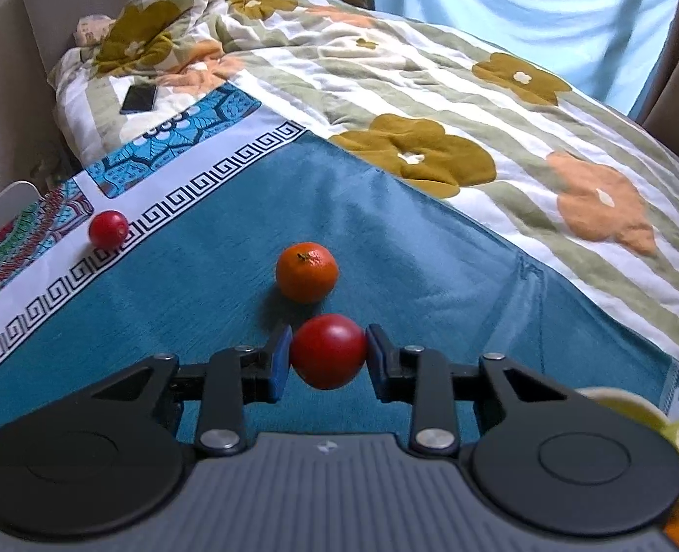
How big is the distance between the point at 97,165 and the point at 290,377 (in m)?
0.273

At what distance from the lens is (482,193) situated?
1.817ft

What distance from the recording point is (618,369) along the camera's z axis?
0.201m

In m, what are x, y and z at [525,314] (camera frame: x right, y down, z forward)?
(0.126, 0.028, 0.225)

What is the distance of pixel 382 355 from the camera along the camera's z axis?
0.361 ft

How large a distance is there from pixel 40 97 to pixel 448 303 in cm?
131.5

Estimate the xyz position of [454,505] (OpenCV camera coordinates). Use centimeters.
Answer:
(1.7, 3.4, 4.4)

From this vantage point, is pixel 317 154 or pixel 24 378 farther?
pixel 317 154

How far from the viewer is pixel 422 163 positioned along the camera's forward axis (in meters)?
0.597

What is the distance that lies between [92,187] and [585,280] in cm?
65.7

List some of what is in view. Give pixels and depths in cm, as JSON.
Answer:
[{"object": "flowered quilt", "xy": [419, 106], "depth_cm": 71.1}, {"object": "red tomato", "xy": [328, 350], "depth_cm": 12.2}, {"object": "phone", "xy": [139, 97], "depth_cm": 69.9}, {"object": "teal cloth", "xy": [203, 298], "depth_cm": 22.1}]

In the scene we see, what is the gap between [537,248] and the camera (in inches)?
20.20

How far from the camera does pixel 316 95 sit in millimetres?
726

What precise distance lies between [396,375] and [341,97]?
0.743 m

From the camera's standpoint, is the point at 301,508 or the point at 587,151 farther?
the point at 587,151

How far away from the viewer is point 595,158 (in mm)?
643

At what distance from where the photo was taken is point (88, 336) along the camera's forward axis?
19.7 cm

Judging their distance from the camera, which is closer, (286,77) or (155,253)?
(155,253)
